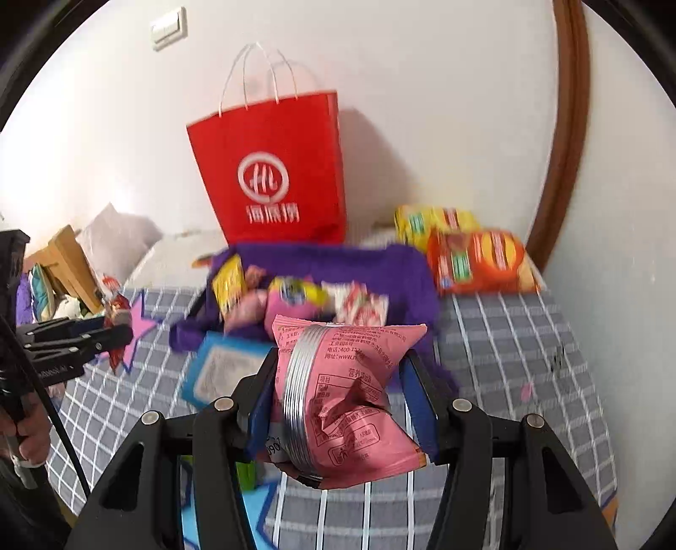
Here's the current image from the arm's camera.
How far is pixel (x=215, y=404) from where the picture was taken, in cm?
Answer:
7.3 cm.
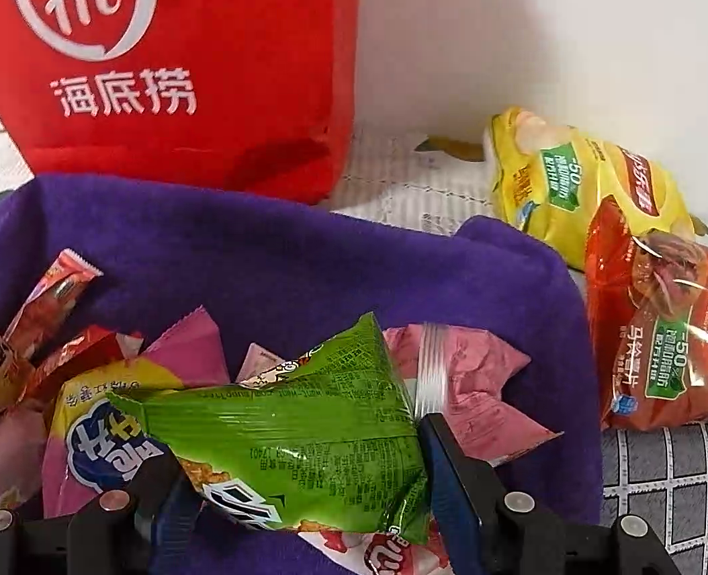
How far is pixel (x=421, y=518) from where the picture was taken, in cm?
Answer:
9.7 cm.
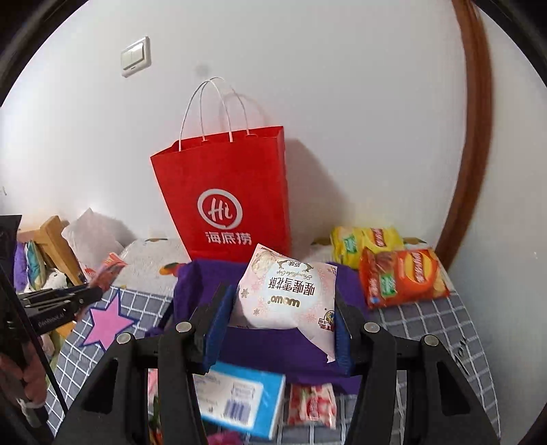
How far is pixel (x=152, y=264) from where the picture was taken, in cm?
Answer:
48.0 cm.
